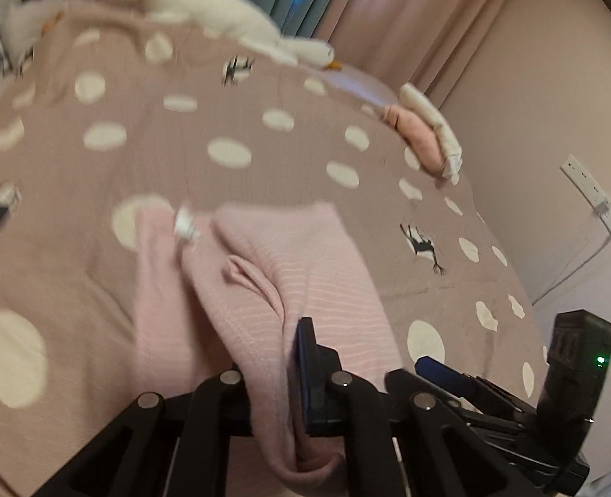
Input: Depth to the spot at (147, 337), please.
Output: 149 millimetres
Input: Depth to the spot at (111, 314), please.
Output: 156 millimetres
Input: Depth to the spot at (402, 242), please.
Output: 403 millimetres
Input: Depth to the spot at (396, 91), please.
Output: 1313 millimetres
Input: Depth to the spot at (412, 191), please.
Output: 569 millimetres
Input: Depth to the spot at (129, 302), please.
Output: 171 millimetres
